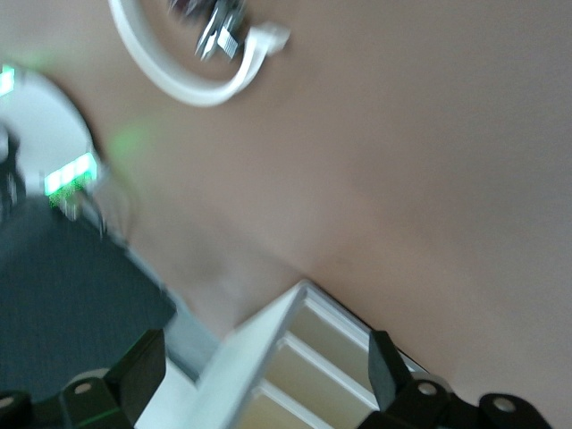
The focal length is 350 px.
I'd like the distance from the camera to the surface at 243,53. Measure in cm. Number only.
31.9
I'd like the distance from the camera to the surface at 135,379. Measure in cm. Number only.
12.1
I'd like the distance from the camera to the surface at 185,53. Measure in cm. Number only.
35.2
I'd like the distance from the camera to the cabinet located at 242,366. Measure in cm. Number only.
45.4
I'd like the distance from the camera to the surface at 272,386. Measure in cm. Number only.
41.0
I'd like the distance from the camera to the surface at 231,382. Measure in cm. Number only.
45.1
